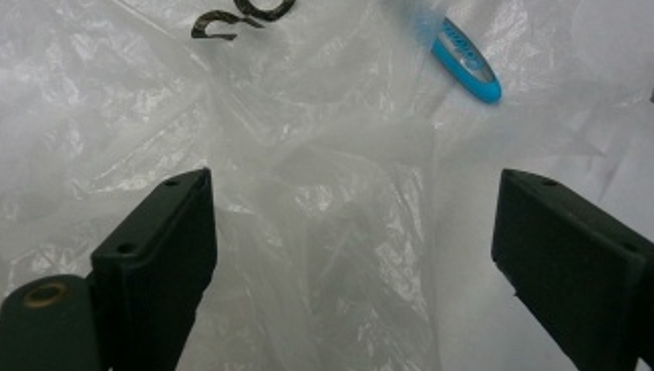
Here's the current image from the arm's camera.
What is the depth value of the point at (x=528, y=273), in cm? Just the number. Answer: 9.0
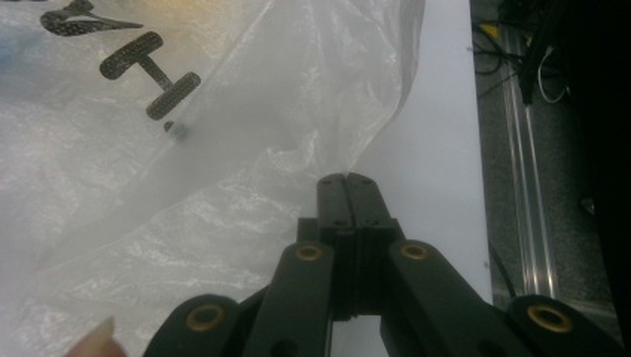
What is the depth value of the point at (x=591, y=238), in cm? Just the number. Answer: 92.4
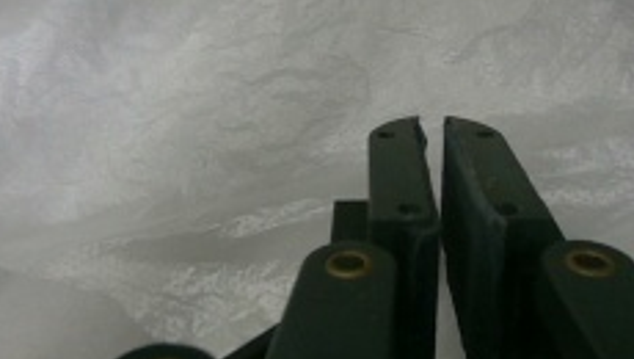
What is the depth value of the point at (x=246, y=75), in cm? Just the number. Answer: 14.0
